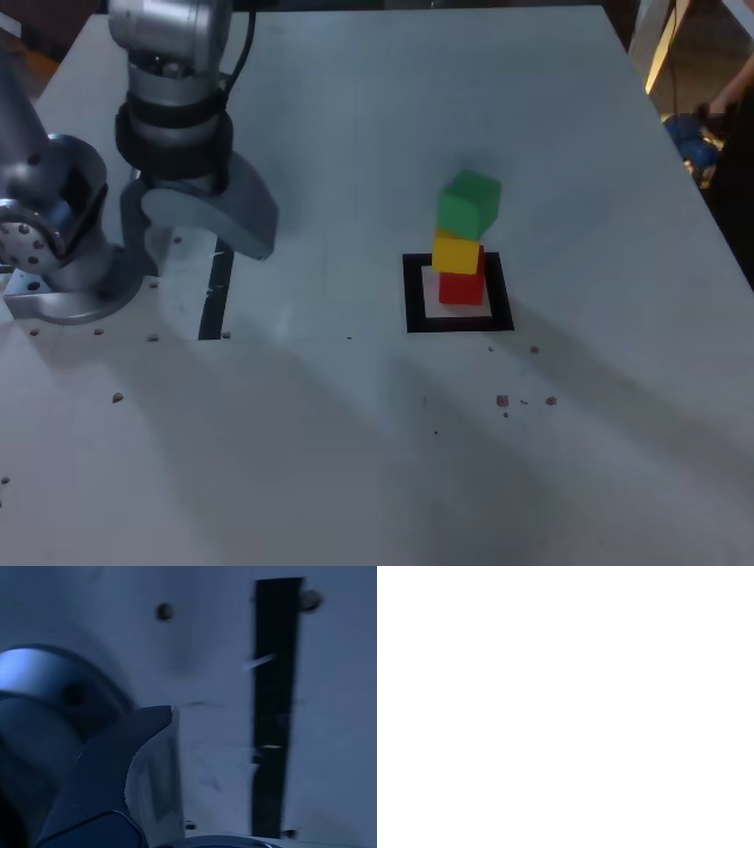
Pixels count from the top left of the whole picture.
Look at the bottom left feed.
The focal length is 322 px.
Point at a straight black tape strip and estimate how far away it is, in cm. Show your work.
Position in the image: (274, 707)
Opposite edges: (254, 706), (292, 707)
Apparent size = √((292 - 254)² + (707 - 706)²) = 38 px
True size ≈ 1.9 cm
Depth = focal length · true size / apparent size = 322 · 1.9 / 38 = 16.1 cm
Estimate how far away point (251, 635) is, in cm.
14.9
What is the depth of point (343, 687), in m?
0.151
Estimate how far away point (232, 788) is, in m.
0.196
